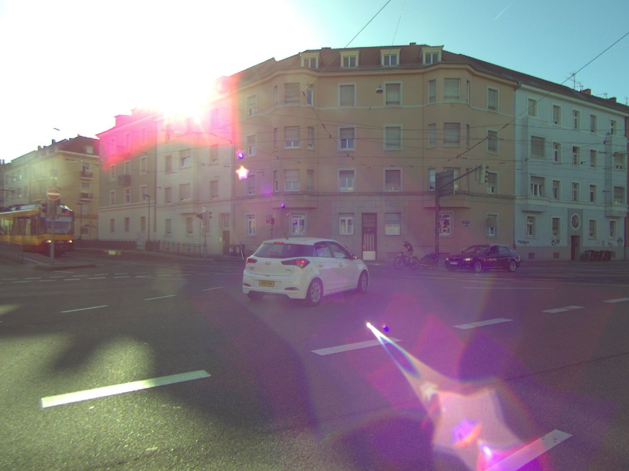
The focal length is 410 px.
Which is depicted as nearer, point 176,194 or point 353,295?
point 353,295

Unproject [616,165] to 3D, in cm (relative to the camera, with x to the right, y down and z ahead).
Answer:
(3152, -700, 4366)

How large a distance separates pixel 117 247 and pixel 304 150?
1673 cm

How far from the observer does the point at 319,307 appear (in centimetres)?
809

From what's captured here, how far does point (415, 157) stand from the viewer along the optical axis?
3334 centimetres

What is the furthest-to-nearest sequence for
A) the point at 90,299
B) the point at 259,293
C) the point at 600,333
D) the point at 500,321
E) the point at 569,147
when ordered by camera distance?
1. the point at 569,147
2. the point at 259,293
3. the point at 90,299
4. the point at 500,321
5. the point at 600,333

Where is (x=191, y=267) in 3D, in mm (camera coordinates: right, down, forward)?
(-5128, 1272, 17237)

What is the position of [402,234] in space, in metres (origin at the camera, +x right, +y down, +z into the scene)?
(7.03, -0.06, 33.37)

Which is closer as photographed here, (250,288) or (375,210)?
(250,288)

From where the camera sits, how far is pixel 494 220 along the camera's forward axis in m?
35.1

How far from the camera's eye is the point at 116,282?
37.9 feet

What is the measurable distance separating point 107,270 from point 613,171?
4793 centimetres

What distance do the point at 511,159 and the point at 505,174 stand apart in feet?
5.03

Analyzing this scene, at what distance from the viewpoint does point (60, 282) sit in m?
11.4

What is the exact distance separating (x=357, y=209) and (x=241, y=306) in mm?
26210

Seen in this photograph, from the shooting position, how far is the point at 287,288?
8.53 metres

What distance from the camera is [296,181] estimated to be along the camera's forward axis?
33.8 metres

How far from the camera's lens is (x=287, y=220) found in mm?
34295

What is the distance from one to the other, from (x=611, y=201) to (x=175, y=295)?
47.6 meters

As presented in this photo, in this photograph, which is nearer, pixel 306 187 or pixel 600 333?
pixel 600 333

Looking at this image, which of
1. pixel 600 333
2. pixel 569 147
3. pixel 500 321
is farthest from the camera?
pixel 569 147

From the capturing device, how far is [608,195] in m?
42.5

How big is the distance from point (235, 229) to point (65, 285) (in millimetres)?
26750
